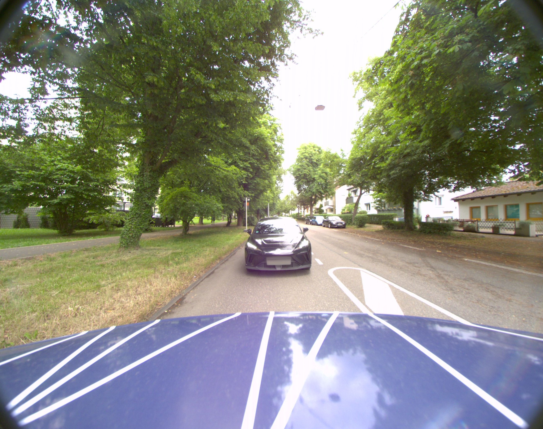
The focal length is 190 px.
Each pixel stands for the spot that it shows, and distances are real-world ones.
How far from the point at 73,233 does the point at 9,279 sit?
12.3 metres

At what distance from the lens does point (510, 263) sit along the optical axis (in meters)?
6.12

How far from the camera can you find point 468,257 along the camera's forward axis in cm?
693

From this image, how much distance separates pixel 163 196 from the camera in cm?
1023

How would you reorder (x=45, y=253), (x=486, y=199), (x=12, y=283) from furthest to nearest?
(x=486, y=199) → (x=45, y=253) → (x=12, y=283)

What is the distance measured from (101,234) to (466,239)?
24496mm

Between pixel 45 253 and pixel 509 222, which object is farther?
pixel 509 222

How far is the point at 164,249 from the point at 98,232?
41.8 ft

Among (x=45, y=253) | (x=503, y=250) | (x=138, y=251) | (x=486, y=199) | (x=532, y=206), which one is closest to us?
(x=138, y=251)

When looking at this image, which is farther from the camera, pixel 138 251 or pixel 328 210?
pixel 328 210

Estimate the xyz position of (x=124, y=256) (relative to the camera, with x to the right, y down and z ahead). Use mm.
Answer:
(-4892, 1315, 6285)

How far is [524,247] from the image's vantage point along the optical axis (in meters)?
8.53

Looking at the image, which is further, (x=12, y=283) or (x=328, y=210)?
(x=328, y=210)

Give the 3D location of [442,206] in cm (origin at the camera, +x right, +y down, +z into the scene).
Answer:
(1914, -114, 2145)

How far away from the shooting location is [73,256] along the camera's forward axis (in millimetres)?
7011

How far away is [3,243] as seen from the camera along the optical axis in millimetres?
9574

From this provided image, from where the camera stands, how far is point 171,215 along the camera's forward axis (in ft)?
32.2

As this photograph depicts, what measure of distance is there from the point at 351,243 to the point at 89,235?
18.0 meters

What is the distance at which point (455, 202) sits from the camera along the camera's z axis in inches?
682

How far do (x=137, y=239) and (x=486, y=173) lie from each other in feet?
59.3

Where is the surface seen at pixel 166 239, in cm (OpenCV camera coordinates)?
(-667, 144, 1200)

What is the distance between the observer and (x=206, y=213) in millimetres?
10266

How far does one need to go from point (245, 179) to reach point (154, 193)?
1073cm
